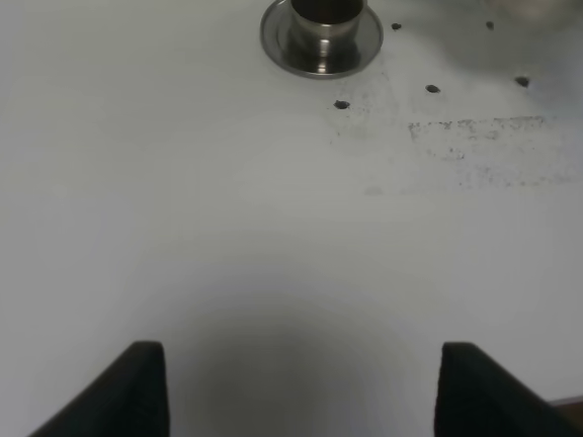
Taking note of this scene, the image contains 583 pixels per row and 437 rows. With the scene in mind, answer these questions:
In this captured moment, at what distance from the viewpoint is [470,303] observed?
37.0cm

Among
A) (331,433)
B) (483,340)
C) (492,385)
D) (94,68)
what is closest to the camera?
(492,385)

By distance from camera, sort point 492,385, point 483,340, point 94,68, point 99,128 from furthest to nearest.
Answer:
point 94,68, point 99,128, point 483,340, point 492,385

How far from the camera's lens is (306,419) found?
1.077 feet

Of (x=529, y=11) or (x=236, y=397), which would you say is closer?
(x=236, y=397)

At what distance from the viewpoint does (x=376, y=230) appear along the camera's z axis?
39.2 centimetres

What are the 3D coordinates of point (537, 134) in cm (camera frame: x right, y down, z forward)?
(17.6, -6.0, 44.3)

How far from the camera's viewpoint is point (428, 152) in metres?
0.428

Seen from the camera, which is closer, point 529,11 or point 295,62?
point 529,11

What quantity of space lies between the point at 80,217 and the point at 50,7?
0.198m

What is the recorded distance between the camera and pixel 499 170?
0.423 m

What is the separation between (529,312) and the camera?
370 mm

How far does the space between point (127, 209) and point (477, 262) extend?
222mm

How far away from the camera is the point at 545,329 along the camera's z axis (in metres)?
0.364

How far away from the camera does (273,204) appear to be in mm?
398

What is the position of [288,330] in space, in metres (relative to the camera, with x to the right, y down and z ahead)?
(-0.001, 0.064, 0.354)

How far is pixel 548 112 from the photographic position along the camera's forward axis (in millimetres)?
454

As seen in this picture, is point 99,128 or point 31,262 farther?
point 99,128

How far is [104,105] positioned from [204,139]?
7.6cm

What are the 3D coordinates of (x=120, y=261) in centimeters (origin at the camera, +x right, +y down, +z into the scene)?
(-10.2, 2.6, 37.0)

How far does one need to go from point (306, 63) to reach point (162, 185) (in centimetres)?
14.4

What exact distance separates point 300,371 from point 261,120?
0.182 m

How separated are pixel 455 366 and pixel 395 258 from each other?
274mm
